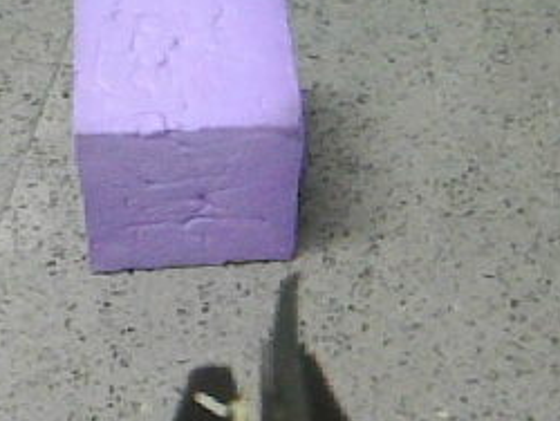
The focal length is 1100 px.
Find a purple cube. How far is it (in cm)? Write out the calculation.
Position in the image: (187, 79)
Opposite edges: (74, 124), (300, 118)
Size in the image = sqrt((300 - 74)^2 + (124 - 118)^2) = 226 px
Physical size: about 5.6 cm
Depth = focal length * physical size / size in the image = 1100 * 5.6 / 226 = 27.3 cm
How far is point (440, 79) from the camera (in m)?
0.369
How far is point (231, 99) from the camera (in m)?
0.280
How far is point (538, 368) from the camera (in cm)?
29.6
